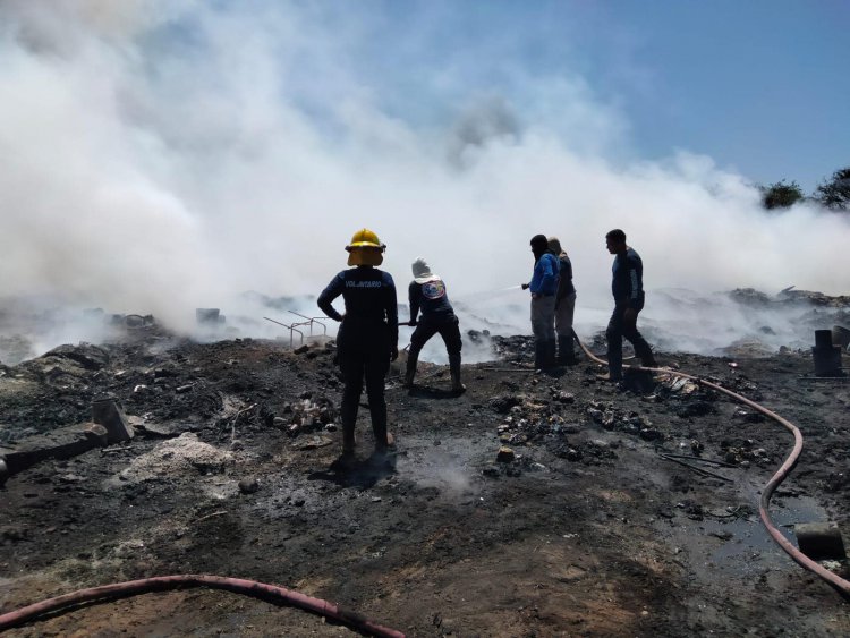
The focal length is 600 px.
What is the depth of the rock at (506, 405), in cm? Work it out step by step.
Edge pixels: (492, 408), (521, 399)
Real size: about 32.2 cm
Size in the image = sqrt((521 - 492)^2 + (408 - 399)^2) = 30 px
Distance = focal length * real size / size in the image = 600 * 32.2 / 30 = 644.0 cm
